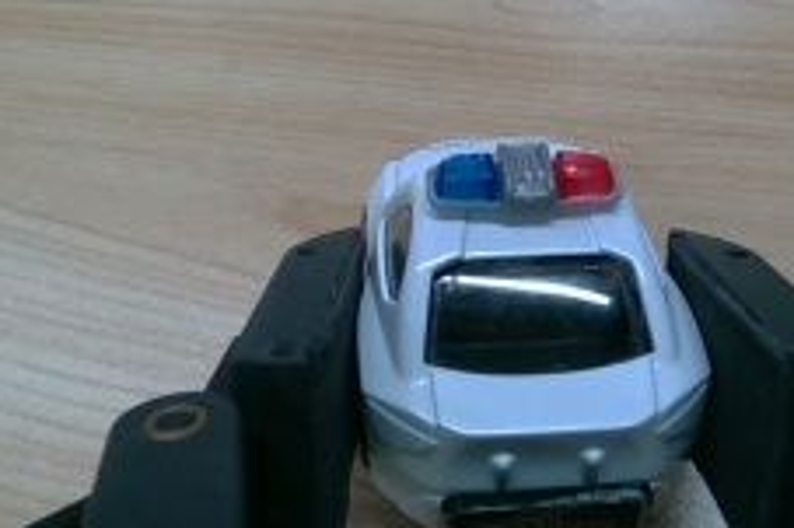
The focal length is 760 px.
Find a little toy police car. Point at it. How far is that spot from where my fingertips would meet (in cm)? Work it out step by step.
Where the fingertips would meet: at (510, 291), depth: about 11.2 cm
Little toy police car: at (529, 344), depth: about 8.0 cm
Ahead = object depth - fingertip depth = 8.0 - 11.2 = -3.2 cm
Right of the fingertips: about 0.0 cm
Down from the fingertips: about 0.4 cm
Distance = sqrt(ahead^2 + right^2 + down^2) = sqrt((-3.2)^2 + 0.0^2 + 0.4^2) = 3.2 cm
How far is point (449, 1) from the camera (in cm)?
15.7
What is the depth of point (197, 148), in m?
0.140
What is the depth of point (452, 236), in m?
0.086
